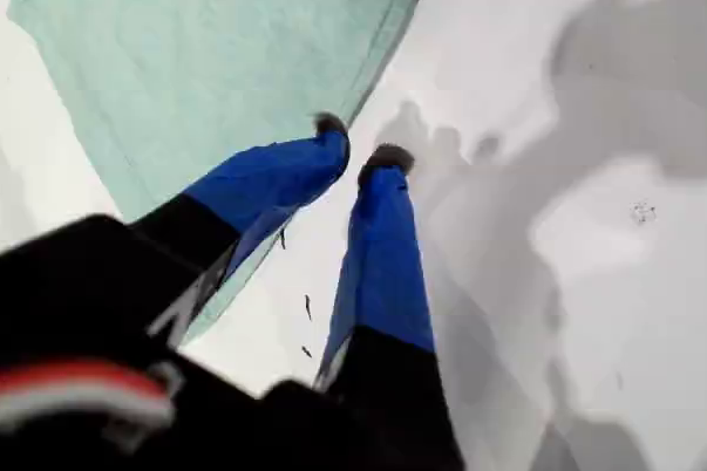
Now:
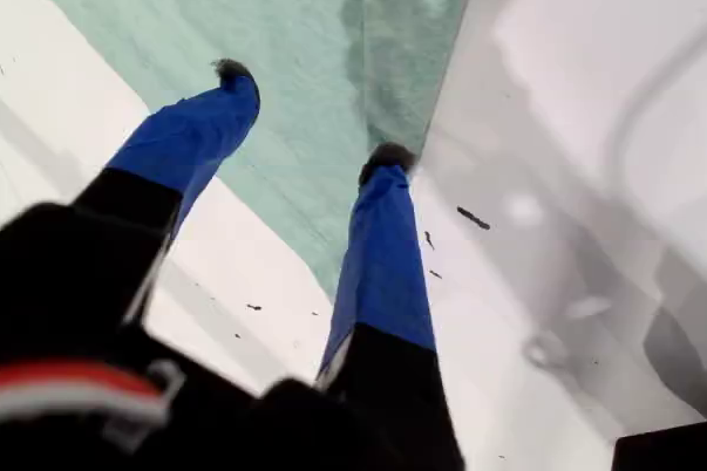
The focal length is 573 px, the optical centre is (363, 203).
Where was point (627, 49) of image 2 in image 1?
[506, 149]
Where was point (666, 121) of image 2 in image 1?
[536, 230]
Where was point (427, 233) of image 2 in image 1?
[296, 317]
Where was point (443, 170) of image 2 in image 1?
[323, 248]
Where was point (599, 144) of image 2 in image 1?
[471, 245]
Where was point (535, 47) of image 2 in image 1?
[422, 133]
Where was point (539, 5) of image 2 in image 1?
[431, 92]
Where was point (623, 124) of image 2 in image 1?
[495, 227]
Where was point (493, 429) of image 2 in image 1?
out of view
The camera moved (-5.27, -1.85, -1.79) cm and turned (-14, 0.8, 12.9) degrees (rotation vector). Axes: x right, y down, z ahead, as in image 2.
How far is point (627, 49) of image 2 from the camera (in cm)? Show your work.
Same point in image 1: (506, 149)
Lens distortion: small
With the camera's turn undone = (506, 149) rotated by (14, -0.8, -12.9) degrees = (473, -29)
Disparity in x = 473 − 627 = -154 px
Pixels from centre = 473 − 363 = 110 px
Depth = (focal length × move right − pixels from centre × move ahead) / disparity = (573 × (-5.27) − 110 × (-1.79)) / (-154) = (-3019.71 − (-196.9)) / (-154) = -2822.81 / (-154) = 18.3 cm
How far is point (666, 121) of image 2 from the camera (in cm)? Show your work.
Same point in image 1: (536, 230)
Lens distortion: small
With the camera's turn undone = (536, 230) rotated by (14, -0.8, -12.9) degrees = (518, 50)
Disparity in x = 518 − 666 = -148 px
Pixels from centre = 518 − 363 = 155 px
Depth = (focal length × move right − pixels from centre × move ahead) / disparity = (573 × (-5.27) − 155 × (-1.79)) / (-148) = (-3019.71 − (-277.45)) / (-148) = -2742.26 / (-148) = 18.5 cm
